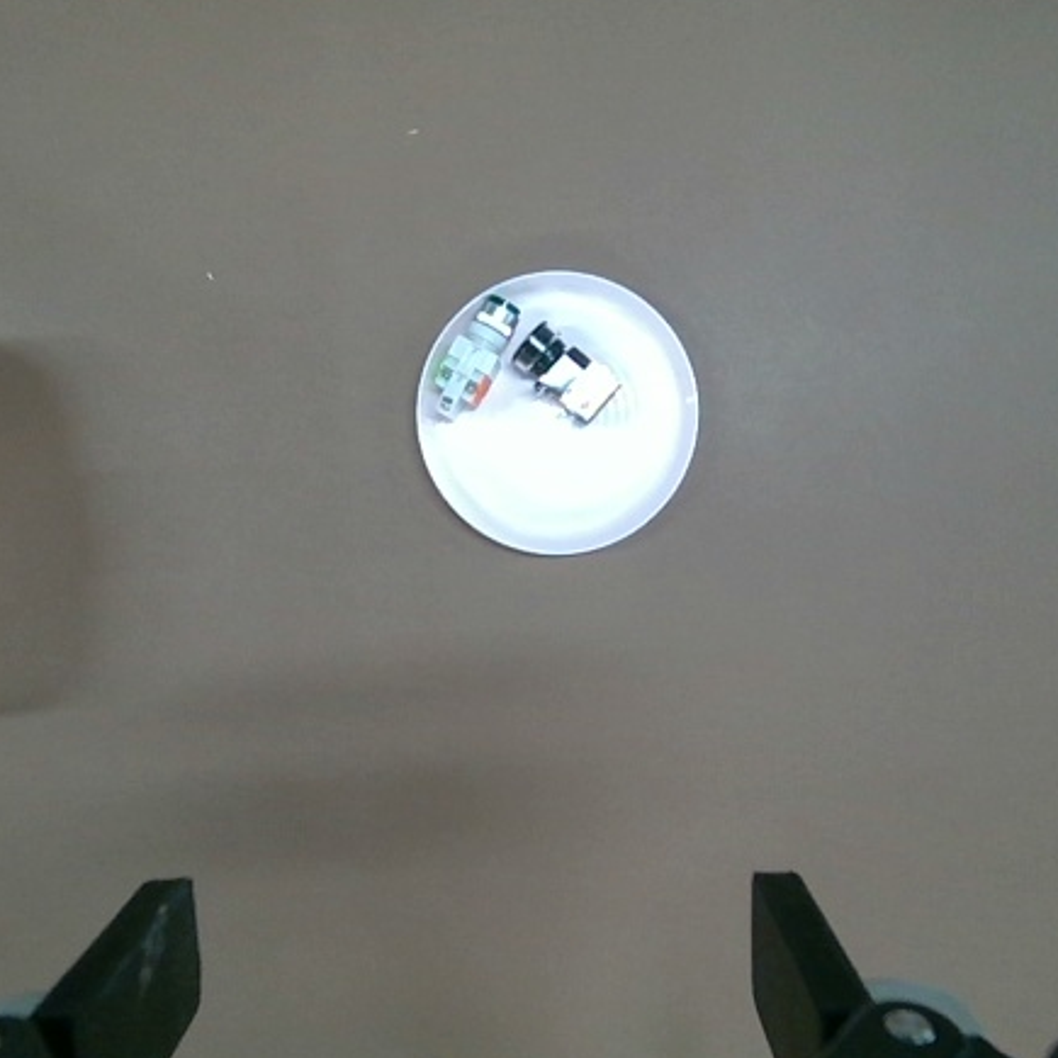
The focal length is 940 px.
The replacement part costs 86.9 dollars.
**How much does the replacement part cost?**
86.9 dollars

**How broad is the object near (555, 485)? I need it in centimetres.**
18.5

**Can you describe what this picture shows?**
Seen from above, a round white dish holding two small electrical-looking parts sits on a plain brownish-grey surface, with dark gripper fingers at the lower corners.

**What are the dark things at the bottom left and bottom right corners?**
Gripper fingers

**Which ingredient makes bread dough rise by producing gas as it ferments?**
Yeast

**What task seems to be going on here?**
Robotic picking or placing of small parts

